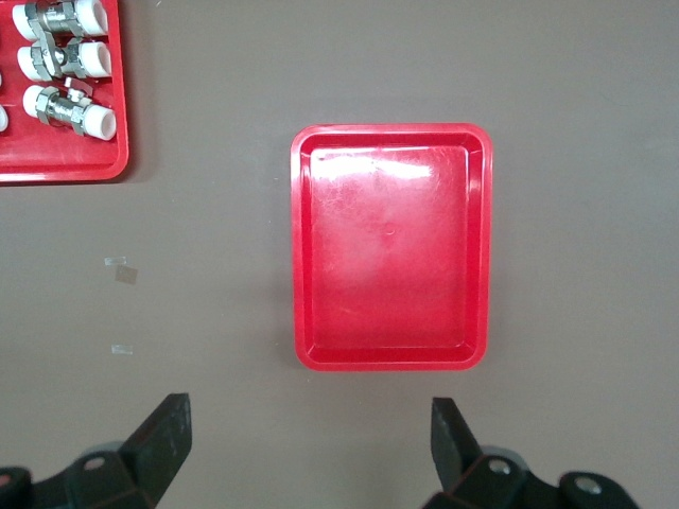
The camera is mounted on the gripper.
Compute the depth of the surface at (619, 335) in camera coordinates.
58.6 centimetres
What's the distance from my viewpoint to the surface at (253, 405)?
60.6 centimetres
Using depth, how far is the surface at (253, 405) from the surface at (498, 343)?
37.0 centimetres
Camera distance of the surface at (192, 336)?
59.5 centimetres
Could you estimate how far the surface at (302, 422) is from the camera?
60.8 centimetres
From the surface at (192, 336), how far is the surface at (619, 335)?
61.6 centimetres
how far the surface at (395, 338) from the surface at (35, 65)
58.5 centimetres
